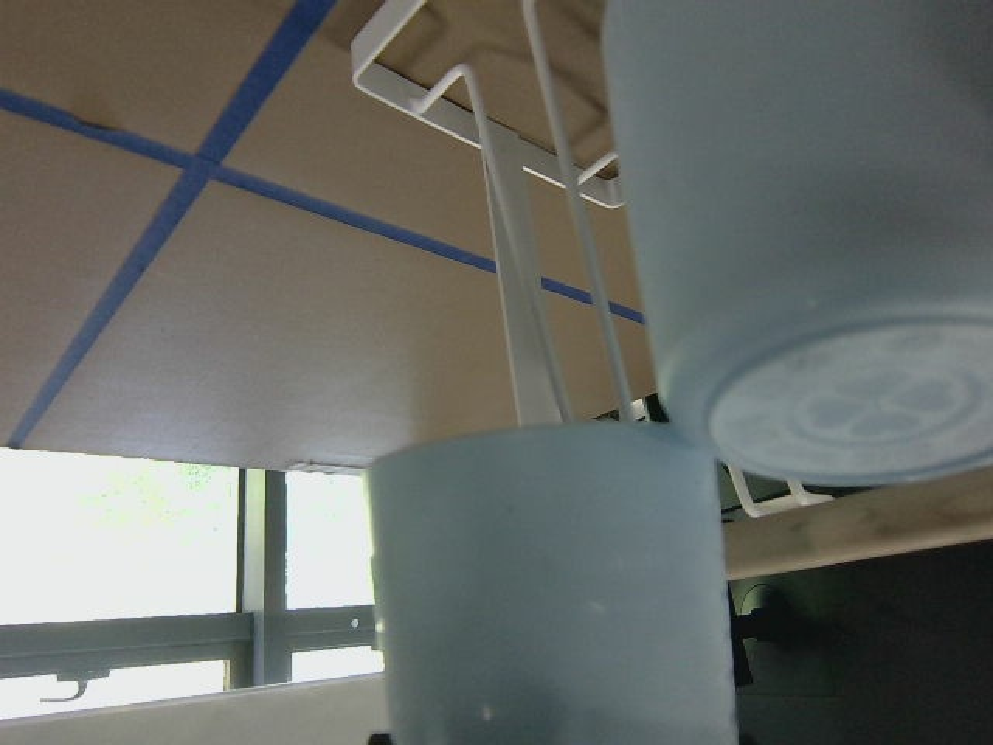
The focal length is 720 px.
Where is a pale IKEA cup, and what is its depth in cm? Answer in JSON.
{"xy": [550, 557], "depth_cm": 11.1}
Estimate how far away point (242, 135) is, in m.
0.263
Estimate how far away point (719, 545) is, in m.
0.132
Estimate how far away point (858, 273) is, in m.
0.083
